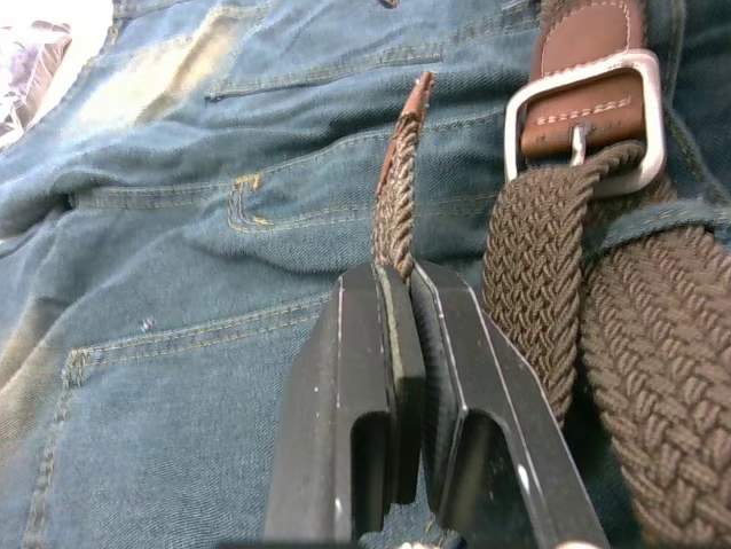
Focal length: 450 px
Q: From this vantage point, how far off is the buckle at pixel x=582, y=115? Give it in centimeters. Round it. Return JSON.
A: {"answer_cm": 12}
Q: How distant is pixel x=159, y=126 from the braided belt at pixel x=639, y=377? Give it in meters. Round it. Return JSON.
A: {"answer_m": 0.29}
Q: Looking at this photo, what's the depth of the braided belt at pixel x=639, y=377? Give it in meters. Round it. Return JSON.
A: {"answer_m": 0.08}
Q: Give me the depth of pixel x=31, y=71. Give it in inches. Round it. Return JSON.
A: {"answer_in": 18}
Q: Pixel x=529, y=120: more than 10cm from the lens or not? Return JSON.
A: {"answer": true}
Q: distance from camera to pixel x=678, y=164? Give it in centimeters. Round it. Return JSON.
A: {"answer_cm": 13}
